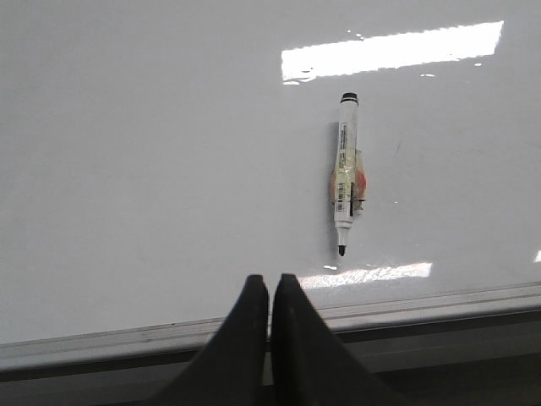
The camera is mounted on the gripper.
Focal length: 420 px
Find the distance between the point at (256, 233) and the camera. Measure in metres. -> Roughly 0.349 metres
Work out how far the point at (168, 132) is from the point at (297, 180). Measure in metres. -> Roughly 0.127 metres
Give me the depth of the point at (168, 132). Measure in metres. -> Roughly 0.382 metres
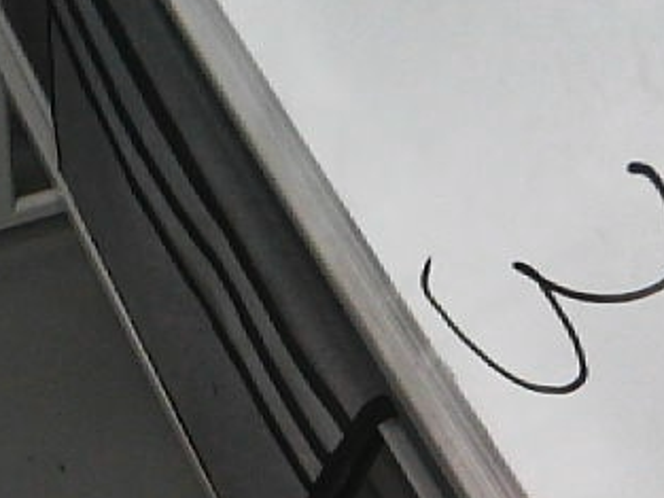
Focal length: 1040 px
Find the distance between the point at (595, 463) and the camera. Measure in metres. -> Roughly 0.326 metres
Work out how far the point at (306, 168) is from the point at (382, 285). Measure in metres. -> Roughly 0.058 metres
Give me the depth of the point at (605, 64). Measure in metres. -> Roughly 0.330 metres
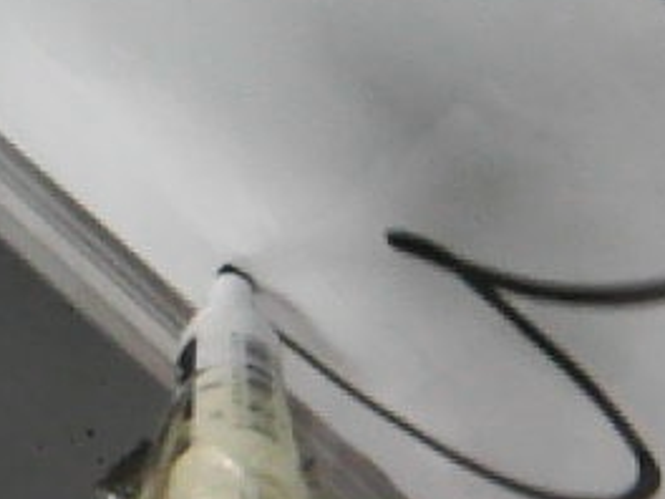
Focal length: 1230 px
Find the distance between the point at (630, 449) and the camera. Measure in metres. -> Roughly 0.160 metres
Work out how far the point at (449, 270) is from the point at (583, 21). Measure in metres. -> Roughly 0.042 metres
Give me the depth of the point at (593, 452). Measure in metres. -> Roughly 0.164 metres
